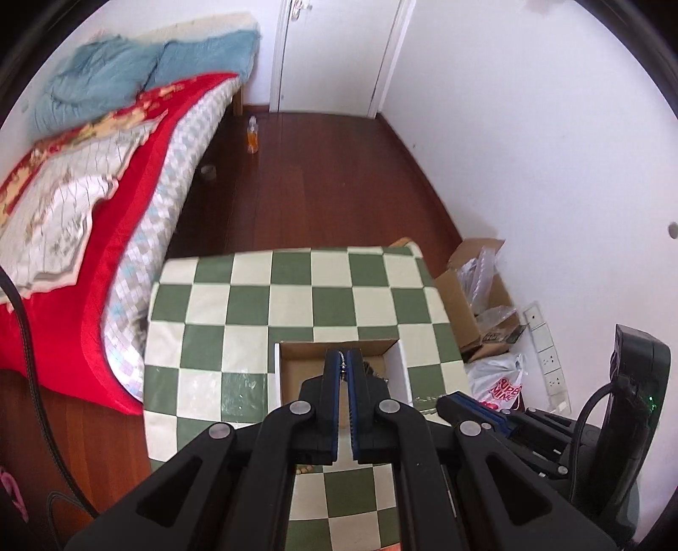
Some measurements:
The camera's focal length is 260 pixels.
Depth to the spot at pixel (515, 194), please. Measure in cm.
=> I'd say 81 cm.
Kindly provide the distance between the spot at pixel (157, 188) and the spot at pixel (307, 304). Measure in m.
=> Around 0.51 m, point to point.
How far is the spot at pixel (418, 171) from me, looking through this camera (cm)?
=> I'd say 150 cm.
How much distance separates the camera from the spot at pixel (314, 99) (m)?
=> 1.74 m, roughly.
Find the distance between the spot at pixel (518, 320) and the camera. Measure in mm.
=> 823 mm, roughly.
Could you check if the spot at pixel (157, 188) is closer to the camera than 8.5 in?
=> no
